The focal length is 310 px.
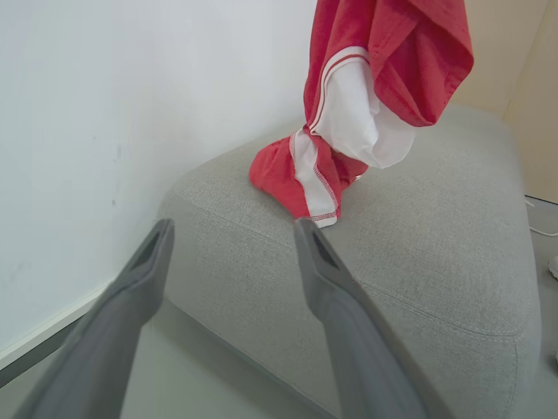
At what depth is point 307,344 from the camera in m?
0.391

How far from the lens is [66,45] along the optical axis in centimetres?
38.8

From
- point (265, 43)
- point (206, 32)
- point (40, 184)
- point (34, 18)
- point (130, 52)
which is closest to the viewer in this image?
point (34, 18)

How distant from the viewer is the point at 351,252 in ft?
1.251

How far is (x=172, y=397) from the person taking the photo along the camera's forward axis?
1.599ft

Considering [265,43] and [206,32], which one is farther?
[265,43]

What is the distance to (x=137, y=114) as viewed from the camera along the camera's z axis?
0.526m

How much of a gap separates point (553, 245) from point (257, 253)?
4.032 feet

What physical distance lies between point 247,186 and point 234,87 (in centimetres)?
38.7

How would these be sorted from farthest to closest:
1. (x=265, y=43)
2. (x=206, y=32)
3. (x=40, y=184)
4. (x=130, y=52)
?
(x=265, y=43) → (x=206, y=32) → (x=130, y=52) → (x=40, y=184)

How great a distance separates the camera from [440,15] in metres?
0.287

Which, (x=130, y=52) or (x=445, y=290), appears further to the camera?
(x=130, y=52)

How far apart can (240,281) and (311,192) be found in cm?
15.4

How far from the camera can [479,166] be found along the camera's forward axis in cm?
60.5

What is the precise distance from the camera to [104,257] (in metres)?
0.557

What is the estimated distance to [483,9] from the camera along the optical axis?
4.101 feet

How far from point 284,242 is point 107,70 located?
0.392 meters

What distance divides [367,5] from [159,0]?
1.211 ft

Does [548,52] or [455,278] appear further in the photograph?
[548,52]

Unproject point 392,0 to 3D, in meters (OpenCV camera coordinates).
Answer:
(0.105, -0.195, 0.297)

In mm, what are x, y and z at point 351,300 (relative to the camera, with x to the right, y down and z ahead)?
(20, 25, 87)

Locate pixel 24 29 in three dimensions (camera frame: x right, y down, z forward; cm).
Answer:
(-32.4, -23.4, 33.7)

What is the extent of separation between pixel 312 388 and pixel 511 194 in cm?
45.7
